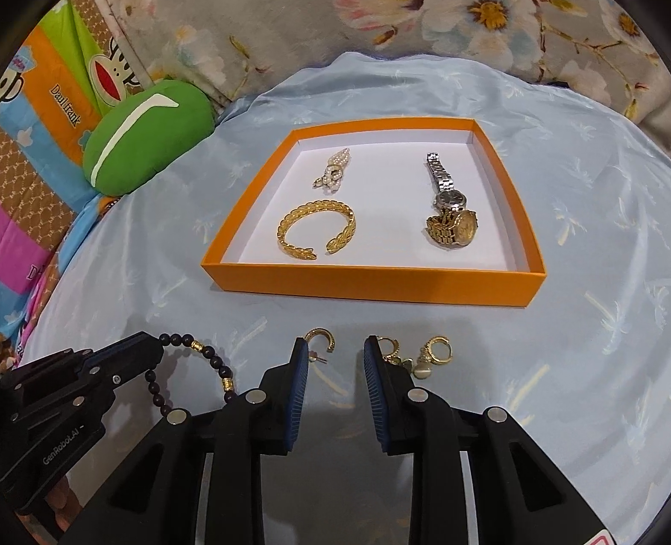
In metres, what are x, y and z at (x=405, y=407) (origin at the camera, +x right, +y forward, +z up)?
(0.022, 0.073, -0.042)

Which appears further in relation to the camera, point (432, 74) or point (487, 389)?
point (432, 74)

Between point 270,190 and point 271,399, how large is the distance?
206 millimetres

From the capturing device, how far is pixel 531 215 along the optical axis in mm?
165

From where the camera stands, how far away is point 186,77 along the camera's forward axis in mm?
438

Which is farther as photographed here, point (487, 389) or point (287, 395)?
point (487, 389)

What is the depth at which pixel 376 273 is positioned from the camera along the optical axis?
13.0cm

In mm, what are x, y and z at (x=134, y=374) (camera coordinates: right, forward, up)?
(-112, 107, -56)

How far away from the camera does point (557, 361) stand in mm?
100

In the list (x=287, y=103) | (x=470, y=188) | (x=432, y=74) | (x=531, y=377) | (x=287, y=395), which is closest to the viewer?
(x=287, y=395)

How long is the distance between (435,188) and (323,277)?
0.427 feet

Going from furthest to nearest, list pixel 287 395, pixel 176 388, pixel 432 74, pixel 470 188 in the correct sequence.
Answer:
pixel 432 74
pixel 470 188
pixel 176 388
pixel 287 395

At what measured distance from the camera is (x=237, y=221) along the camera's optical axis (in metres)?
0.196

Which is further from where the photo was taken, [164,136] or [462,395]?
[164,136]

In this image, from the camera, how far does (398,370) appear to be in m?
0.093

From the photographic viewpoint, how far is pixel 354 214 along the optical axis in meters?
0.203

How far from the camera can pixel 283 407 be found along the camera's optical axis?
2.88 inches

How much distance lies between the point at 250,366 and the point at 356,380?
0.063 m

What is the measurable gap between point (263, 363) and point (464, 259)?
139mm

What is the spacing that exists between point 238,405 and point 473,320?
0.122 meters

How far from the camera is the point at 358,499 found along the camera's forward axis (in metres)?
0.088

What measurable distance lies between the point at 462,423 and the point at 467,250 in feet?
0.392

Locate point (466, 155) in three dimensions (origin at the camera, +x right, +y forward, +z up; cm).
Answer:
(13.1, 22.6, 11.9)
